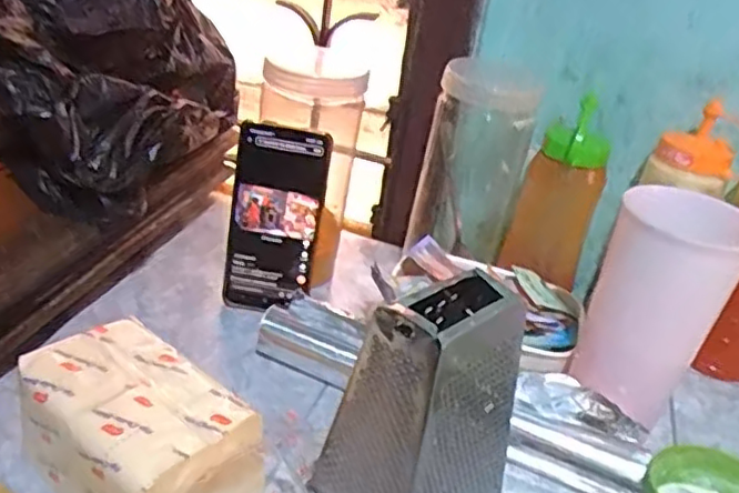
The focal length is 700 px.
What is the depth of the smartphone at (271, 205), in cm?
60.9
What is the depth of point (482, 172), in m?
0.64
